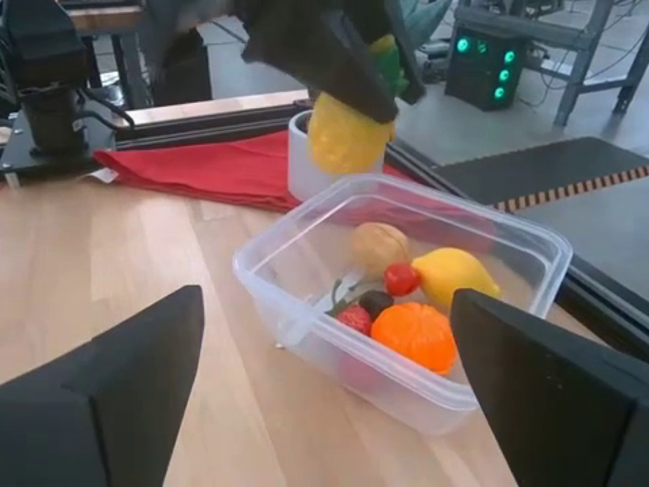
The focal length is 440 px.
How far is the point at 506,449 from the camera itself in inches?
3.53

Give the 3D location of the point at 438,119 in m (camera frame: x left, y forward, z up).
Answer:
(-0.748, 2.967, 0.821)

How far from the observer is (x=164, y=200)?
1.494 feet

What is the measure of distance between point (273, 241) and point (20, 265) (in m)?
0.239

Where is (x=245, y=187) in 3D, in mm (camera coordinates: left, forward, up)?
(87, 472, 61)

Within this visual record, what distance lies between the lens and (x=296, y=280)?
0.324 metres

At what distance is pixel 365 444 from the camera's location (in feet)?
0.836

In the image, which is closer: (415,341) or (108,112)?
(415,341)

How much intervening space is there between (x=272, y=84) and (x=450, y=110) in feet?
4.322

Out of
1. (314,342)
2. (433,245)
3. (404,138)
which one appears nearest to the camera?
(314,342)

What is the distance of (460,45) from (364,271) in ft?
10.907

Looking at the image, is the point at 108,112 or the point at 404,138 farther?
the point at 404,138

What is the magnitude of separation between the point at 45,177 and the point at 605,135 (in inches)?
123.42

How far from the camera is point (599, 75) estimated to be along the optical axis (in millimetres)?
3099

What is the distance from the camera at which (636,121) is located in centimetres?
302.9

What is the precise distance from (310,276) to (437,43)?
3.825 metres

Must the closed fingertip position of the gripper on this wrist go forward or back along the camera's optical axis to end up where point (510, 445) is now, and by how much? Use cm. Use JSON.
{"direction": "back", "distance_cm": 2.2}

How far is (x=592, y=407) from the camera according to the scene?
68mm

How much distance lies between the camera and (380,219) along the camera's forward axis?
39.3 centimetres

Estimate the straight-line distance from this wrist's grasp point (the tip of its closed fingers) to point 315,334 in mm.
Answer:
140

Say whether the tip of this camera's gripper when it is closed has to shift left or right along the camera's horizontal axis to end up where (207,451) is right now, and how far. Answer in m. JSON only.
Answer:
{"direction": "left", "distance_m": 0.067}

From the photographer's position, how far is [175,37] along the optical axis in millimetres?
174

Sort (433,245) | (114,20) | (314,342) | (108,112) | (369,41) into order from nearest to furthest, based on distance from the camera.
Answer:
(369,41) → (314,342) → (433,245) → (108,112) → (114,20)

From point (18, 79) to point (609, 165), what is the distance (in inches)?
108.66

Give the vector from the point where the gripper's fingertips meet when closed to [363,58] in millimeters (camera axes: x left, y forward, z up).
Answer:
(-18, 101, 106)

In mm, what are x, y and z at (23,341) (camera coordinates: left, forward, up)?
(215, 293, -70)

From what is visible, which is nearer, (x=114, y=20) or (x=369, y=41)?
(x=369, y=41)
